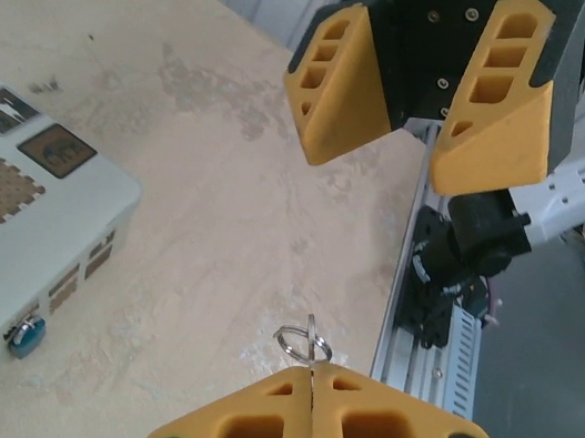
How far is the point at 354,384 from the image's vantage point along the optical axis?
3.14 inches

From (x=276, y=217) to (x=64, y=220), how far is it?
0.772 feet

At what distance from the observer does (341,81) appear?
16.5 centimetres

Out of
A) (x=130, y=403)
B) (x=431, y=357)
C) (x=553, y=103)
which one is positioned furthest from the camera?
(x=431, y=357)

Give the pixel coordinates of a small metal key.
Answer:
(312, 345)

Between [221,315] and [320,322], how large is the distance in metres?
0.10

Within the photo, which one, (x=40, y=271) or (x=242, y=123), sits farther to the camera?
(x=242, y=123)

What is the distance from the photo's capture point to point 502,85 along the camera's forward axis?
0.13 meters

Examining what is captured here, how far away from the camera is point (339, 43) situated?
16.6 cm

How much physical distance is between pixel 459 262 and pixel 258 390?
44.4 centimetres

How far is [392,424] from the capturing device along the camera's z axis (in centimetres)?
7.0

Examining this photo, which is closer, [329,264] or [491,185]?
[491,185]

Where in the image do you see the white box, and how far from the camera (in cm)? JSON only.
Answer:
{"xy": [33, 223], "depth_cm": 28.9}

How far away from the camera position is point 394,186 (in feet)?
2.00

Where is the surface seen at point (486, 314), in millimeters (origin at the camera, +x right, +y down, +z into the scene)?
(253, 124, 552)

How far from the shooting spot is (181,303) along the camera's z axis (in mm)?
392

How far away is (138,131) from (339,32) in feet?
1.14

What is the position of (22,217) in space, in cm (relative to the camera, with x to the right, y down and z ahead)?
(-17.7, -0.1, 28.8)

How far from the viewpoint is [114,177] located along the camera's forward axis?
332 millimetres
